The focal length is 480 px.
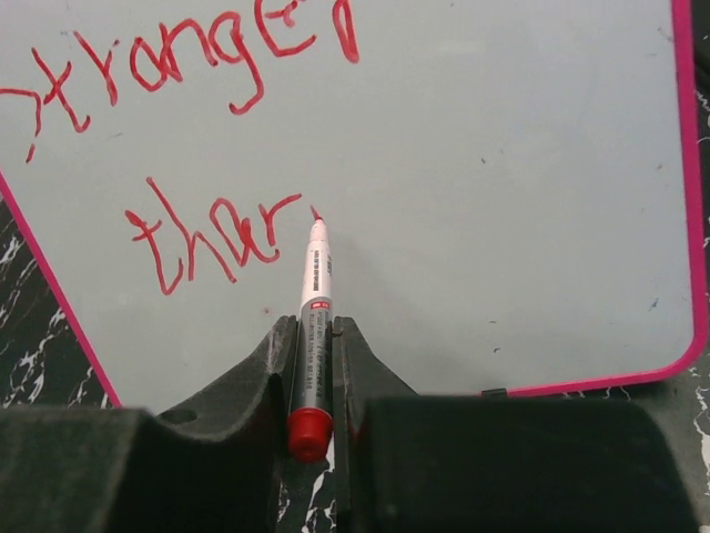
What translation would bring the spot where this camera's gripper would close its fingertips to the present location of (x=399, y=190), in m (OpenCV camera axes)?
(0.035, -0.056, 0.089)

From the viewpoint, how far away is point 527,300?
0.805 ft

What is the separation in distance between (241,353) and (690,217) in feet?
0.79

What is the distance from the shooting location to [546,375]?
0.844 feet

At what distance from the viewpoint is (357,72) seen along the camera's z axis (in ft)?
0.73

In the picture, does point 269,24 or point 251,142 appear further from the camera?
point 251,142

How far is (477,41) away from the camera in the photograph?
20.9 centimetres

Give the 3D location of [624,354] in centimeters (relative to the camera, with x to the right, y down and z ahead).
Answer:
(13.6, 4.5, 24.5)

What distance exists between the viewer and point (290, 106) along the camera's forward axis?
0.23 m

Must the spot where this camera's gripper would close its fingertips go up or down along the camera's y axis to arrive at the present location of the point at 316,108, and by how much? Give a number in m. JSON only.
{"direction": "up", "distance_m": 0.095}

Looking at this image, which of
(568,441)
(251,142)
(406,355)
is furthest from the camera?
(406,355)

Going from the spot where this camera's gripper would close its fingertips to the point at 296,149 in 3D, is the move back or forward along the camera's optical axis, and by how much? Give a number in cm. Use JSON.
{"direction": "forward", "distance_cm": 9.1}

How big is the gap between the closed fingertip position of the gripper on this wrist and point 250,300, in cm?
13.3

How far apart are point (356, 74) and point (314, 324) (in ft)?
0.44

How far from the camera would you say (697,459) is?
0.790ft

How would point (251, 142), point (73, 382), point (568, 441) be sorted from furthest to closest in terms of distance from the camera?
point (73, 382) → point (251, 142) → point (568, 441)

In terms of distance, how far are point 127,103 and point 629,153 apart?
24.3cm

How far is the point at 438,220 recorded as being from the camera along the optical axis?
240 millimetres

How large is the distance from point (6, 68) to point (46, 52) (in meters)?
0.03

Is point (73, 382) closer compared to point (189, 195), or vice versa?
point (189, 195)

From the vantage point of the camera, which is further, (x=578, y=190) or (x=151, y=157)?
(x=151, y=157)

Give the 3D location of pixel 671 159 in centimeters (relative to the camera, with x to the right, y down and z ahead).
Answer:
(13.7, -4.6, 21.2)

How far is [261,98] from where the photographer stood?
9.19 inches

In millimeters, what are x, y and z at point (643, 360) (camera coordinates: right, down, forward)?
(145, 47, 244)

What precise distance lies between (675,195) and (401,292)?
0.434 ft

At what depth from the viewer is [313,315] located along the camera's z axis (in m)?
0.14

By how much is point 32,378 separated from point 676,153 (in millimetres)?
507
